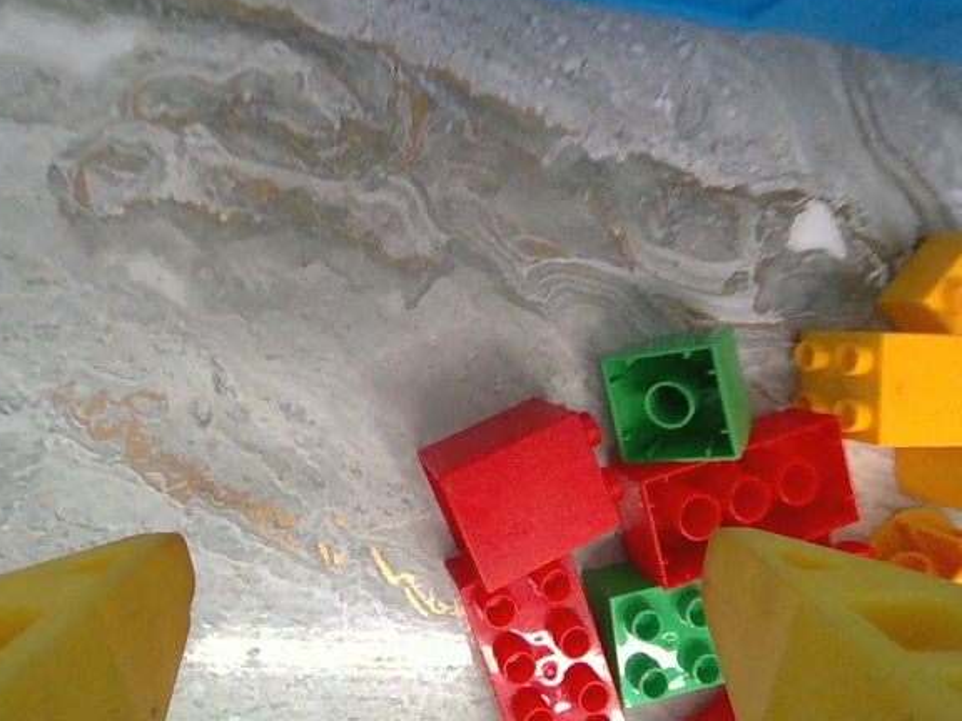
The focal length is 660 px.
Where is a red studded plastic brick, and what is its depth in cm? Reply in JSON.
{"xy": [533, 628], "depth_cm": 17.4}
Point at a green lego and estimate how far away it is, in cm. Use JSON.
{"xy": [673, 388], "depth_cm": 18.9}
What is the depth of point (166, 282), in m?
0.173
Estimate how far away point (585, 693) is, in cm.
18.2
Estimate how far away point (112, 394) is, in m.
0.171
